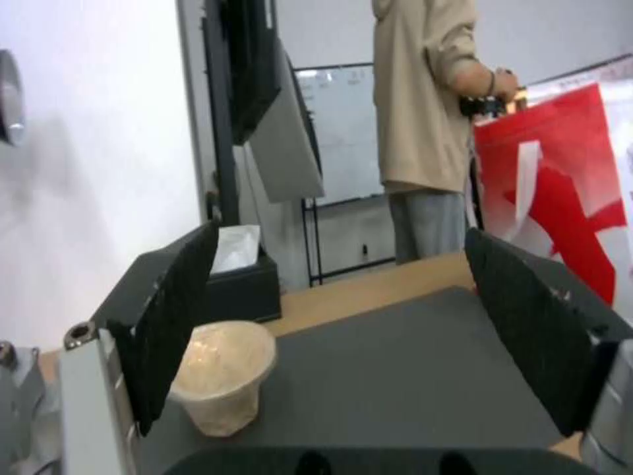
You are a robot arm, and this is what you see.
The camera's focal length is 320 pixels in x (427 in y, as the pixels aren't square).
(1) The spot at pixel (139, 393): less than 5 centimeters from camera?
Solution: no
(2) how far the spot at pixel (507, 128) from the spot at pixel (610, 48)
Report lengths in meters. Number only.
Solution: 4.86
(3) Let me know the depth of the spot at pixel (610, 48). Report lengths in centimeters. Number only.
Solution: 380
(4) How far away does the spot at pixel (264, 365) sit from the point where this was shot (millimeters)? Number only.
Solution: 387
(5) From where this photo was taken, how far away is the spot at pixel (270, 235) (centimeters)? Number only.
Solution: 307
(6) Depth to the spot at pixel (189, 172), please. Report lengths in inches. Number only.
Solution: 32
